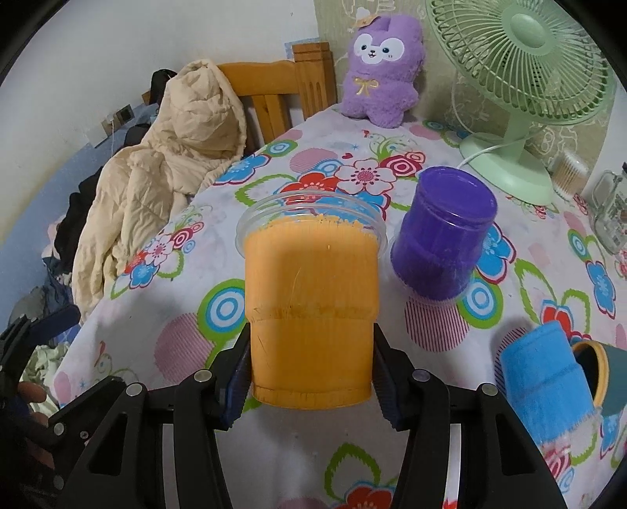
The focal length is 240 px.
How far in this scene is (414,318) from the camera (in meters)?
0.162

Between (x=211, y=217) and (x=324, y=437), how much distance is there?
0.240 m

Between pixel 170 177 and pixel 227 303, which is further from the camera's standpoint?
pixel 170 177

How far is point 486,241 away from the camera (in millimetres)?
190

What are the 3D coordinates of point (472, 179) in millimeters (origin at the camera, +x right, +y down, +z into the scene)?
(103, -57, 123)

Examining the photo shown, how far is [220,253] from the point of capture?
0.220m

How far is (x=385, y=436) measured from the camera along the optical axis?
0.119 meters

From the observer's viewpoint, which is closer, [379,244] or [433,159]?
[379,244]

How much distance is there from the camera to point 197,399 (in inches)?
2.51

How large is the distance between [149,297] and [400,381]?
0.756 feet

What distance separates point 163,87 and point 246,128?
1.166 ft

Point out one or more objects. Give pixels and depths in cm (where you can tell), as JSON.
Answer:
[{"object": "purple plush", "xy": [384, 71], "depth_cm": 26.6}, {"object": "green fan", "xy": [521, 78]}, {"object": "flowered tablecloth", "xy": [165, 274], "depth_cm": 21.4}, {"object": "purple cup", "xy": [443, 243], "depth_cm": 12.6}, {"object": "blue-sleeved cup", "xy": [549, 388]}, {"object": "orange-sleeved clear plastic cup", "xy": [310, 313]}]

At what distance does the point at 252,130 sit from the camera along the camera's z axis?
63.9 cm

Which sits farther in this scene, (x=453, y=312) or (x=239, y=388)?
(x=453, y=312)

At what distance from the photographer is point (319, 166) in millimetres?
281

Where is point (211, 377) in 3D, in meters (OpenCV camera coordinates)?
(-0.036, 0.039, 0.075)

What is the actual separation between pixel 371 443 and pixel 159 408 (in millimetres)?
123

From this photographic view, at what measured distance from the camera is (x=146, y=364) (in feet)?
0.527
